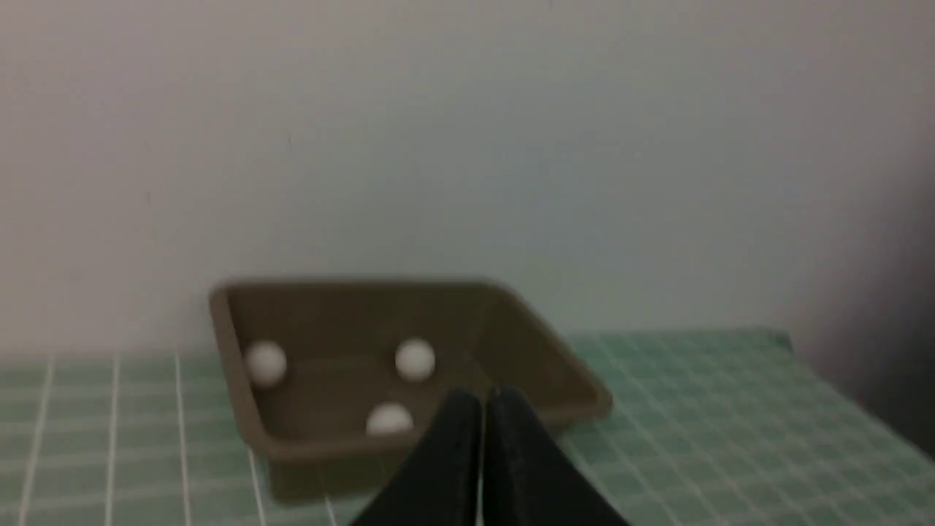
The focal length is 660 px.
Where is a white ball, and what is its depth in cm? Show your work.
Pixel: (264, 359)
Endpoints: (265, 341), (265, 387)
Apparent size = 387 − 341 = 46 px
Physical size ≈ 4.0 cm
Distance from the camera = focal length × physical size / apparent size = 660 × 4.0 / 46 = 57.4 cm
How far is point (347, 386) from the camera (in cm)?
58.4
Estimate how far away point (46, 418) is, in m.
0.47
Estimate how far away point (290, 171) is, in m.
0.54
